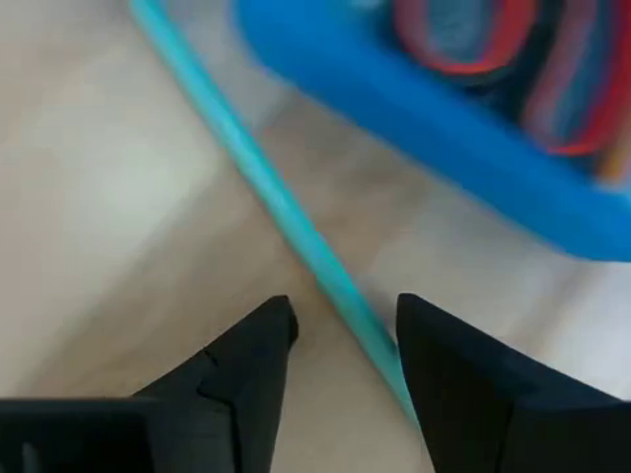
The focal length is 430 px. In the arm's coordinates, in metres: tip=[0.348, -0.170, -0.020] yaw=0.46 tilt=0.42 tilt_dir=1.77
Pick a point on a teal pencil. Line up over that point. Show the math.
Teal pencil: at (257, 172)
Where the gripper would land: (338, 314)
Error right in the picture ≈ -0.021 m
Error up in the picture ≈ 0.034 m
Picture right, in the arm's axes = (cos(yaw), sin(yaw)) = (cos(0.46), sin(0.46)) = (0.896, 0.444)
Picture up, in the arm's axes = (-sin(yaw), cos(yaw)) = (-0.444, 0.896)
Move = error right × picture right + error up × picture up = -0.021 × (0.896, 0.444) + 0.034 × (-0.444, 0.896) = (-0.034, 0.021) m
Target = tip + move = (0.348, -0.170) + (-0.034, 0.021) = (0.314, -0.149) m
Distance to move = √((-0.034)² + 0.021²) = 0.040 m
Lined up already (within 0.02 m)? 0.040 ≥ 0.02, so no
